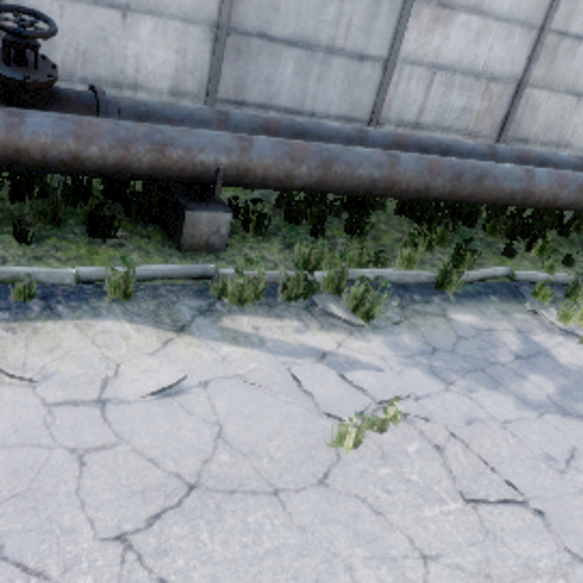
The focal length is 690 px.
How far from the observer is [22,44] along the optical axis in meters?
7.25

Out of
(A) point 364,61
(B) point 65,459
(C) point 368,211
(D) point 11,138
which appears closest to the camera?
(B) point 65,459

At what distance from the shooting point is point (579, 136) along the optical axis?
1423cm

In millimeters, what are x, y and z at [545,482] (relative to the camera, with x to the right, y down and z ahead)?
(2169, 1651, 5676)

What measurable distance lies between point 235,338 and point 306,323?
0.93 metres

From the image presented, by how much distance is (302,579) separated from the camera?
13.8ft

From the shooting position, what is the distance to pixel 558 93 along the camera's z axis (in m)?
13.4

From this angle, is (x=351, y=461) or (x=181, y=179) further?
(x=181, y=179)

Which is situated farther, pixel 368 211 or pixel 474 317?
pixel 368 211

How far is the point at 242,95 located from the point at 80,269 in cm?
493

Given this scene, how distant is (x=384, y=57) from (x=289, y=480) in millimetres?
8308

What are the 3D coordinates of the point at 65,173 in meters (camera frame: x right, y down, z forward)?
(-2.25, -1.12, 7.12)

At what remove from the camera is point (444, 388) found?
674cm

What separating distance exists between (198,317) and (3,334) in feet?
6.12

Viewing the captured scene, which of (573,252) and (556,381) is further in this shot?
(573,252)

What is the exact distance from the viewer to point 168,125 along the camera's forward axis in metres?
7.61

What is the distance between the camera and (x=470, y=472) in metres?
5.56

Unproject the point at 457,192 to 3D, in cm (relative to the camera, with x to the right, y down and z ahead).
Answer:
(220, -124, 939)

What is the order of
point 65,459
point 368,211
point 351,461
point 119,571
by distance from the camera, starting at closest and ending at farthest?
point 119,571 → point 65,459 → point 351,461 → point 368,211

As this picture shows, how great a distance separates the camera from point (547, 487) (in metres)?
5.63

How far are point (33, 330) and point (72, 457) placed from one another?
1646 mm

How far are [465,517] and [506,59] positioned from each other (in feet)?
31.5

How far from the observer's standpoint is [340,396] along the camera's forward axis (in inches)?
240
